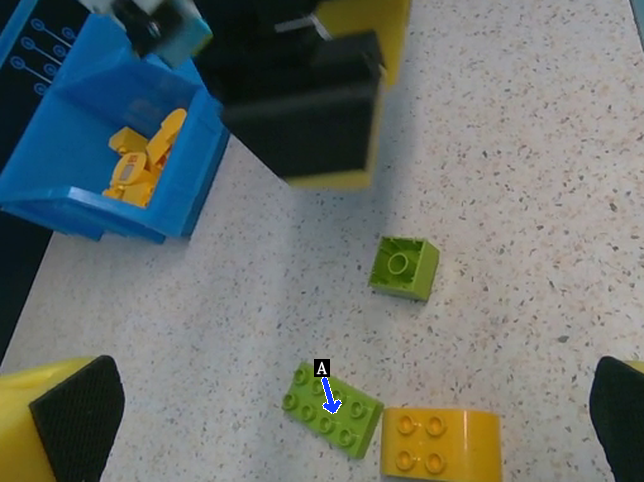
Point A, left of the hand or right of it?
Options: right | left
left
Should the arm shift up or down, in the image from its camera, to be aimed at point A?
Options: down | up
down
